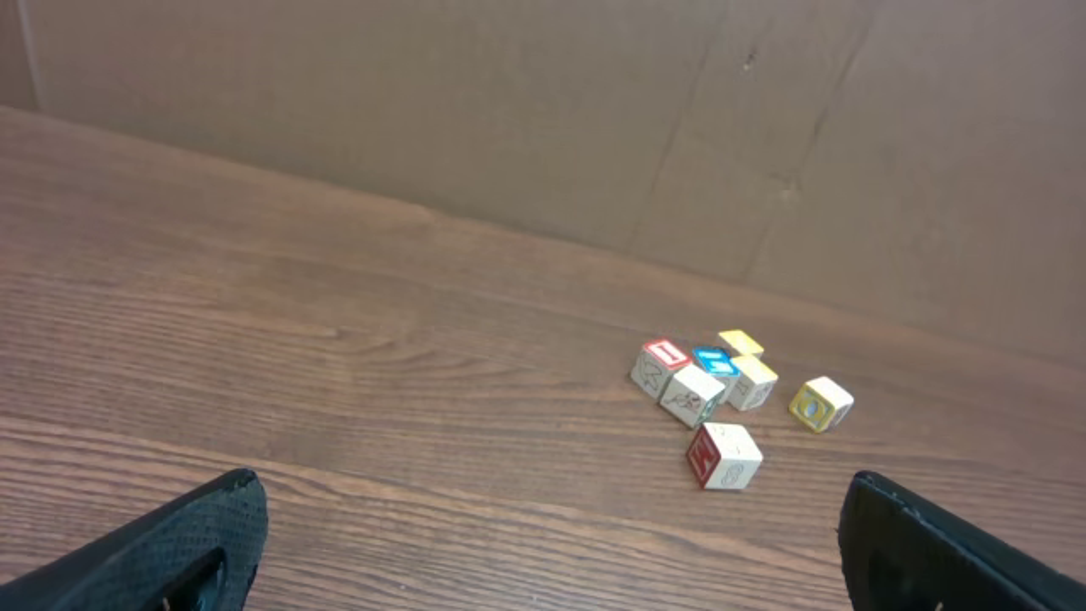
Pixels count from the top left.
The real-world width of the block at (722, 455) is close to 0.045 meters.
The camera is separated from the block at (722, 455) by 0.334 meters.
